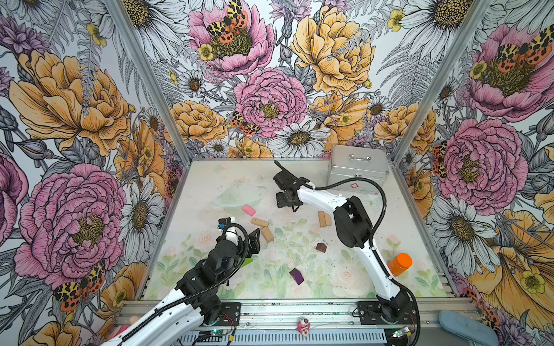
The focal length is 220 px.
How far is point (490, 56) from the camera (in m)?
0.708
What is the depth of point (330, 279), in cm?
83.2
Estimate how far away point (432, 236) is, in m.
0.990
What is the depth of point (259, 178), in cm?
115.7
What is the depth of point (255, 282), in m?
0.827
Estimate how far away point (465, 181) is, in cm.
81.0
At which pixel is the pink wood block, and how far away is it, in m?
(250, 211), 1.014 m
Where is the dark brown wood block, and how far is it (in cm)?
(321, 246), 89.8 cm
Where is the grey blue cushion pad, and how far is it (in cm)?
(461, 325), 71.0 cm
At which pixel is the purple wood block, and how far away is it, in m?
(296, 275), 0.830 m
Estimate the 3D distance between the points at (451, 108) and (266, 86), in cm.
76.2
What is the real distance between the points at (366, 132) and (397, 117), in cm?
15.5
